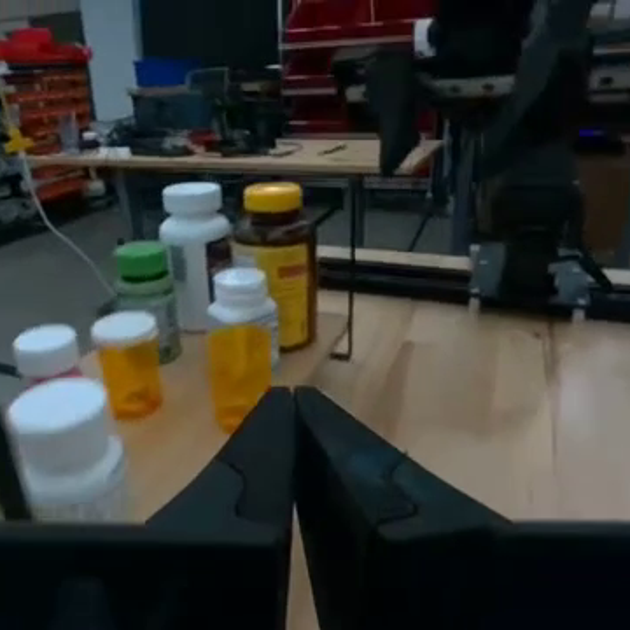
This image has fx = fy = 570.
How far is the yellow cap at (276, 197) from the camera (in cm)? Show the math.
Real size ≈ 4.6 cm
Edges: (244, 197), (301, 197)
Apparent size = 301 - 244 = 57 px
Distance = focal length × real size / apparent size = 570 × 4.6 / 57 = 46.0 cm
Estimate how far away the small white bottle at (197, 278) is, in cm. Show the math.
Real size ≈ 13.4 cm
Edges: (192, 182), (200, 331)
Apparent size = √((200 - 192)² + (331 - 182)²) = 149 px
Distance = focal length × real size / apparent size = 570 × 13.4 / 149 = 51.3 cm
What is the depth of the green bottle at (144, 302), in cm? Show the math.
Real size ≈ 4.6 cm
Edges: (118, 306), (175, 299)
Apparent size = √((175 - 118)² + (306 - 299)²) = 57 px
Distance = focal length × real size / apparent size = 570 × 4.6 / 57 = 46.0 cm
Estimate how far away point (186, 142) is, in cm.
268.6
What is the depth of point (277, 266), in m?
0.449
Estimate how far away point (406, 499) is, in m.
0.064
